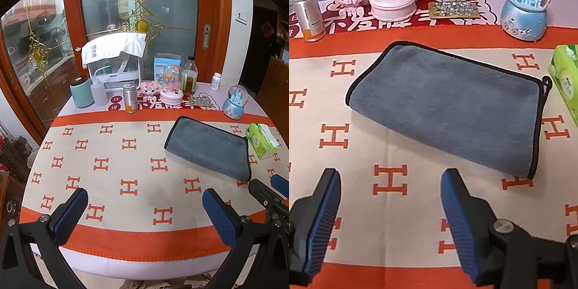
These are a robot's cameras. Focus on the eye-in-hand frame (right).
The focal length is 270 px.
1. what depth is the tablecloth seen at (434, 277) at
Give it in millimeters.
298 mm
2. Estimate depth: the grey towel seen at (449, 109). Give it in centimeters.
40.7 cm
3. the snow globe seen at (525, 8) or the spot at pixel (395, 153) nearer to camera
the spot at pixel (395, 153)
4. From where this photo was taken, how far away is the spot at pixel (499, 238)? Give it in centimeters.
8.5 cm
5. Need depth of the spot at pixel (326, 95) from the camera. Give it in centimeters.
42.9 cm
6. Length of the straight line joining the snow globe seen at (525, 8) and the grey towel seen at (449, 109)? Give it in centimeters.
26.3 cm
